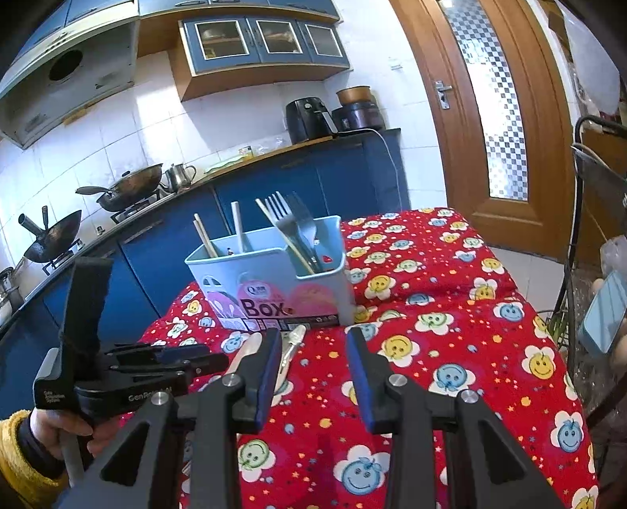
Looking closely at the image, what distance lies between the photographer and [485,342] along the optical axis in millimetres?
171

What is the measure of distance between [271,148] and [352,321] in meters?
1.130

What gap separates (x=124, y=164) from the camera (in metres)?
0.905

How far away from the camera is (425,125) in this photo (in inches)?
48.96

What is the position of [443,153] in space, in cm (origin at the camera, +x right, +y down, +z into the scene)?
(77.7, -62.2, 124.2)

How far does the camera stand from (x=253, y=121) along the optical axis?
1.315 m

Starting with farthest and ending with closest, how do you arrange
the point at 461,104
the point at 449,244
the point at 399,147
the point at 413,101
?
the point at 399,147 > the point at 413,101 > the point at 461,104 > the point at 449,244

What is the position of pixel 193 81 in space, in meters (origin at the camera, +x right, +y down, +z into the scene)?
(-0.557, -0.837, 0.838)

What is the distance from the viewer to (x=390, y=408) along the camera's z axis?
0.065 meters

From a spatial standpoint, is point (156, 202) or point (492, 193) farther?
point (492, 193)

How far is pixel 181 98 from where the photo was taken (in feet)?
3.237

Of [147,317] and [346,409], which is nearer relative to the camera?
[346,409]

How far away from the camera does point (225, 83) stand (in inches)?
41.03

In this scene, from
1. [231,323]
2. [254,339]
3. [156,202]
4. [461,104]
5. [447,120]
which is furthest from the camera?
[447,120]

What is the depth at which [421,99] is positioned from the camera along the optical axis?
116.5 centimetres

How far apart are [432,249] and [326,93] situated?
1785 millimetres

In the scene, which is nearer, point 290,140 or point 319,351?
point 319,351

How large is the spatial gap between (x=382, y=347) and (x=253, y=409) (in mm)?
173

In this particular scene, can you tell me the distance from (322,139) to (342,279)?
3.135 feet

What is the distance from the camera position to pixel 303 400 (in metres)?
0.182

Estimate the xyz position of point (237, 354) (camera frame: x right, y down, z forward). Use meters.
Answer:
(-0.087, 0.112, 0.252)

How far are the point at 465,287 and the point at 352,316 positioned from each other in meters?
0.148

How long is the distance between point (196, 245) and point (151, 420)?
815 mm
